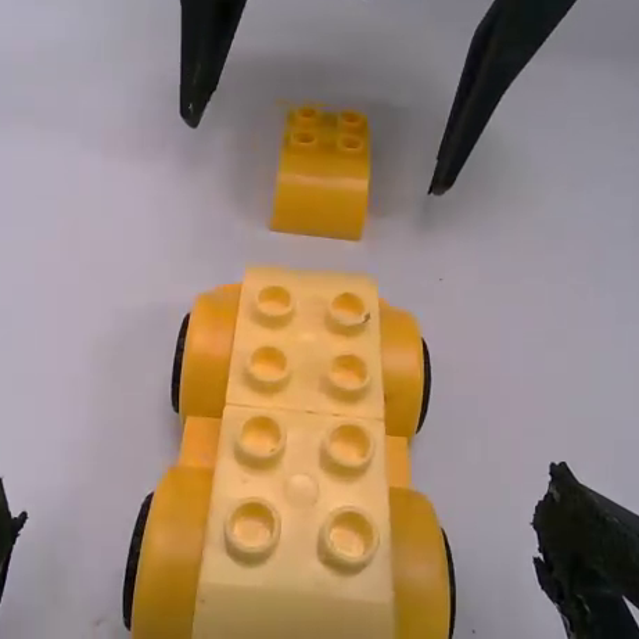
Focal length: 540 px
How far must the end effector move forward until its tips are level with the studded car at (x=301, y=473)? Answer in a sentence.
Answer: Depth-wise, along the approach, the studded car at (x=301, y=473) lies in front of the fingers by 0.7 cm.
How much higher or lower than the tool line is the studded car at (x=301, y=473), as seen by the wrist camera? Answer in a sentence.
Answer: In the gripper's frame, the studded car at (x=301, y=473) sits relative to its pointing line, up or down, at 0.1 cm up.
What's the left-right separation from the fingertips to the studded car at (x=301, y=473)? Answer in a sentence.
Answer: The lateral move that lines the hand up with the studded car at (x=301, y=473) is 0.6 cm right.
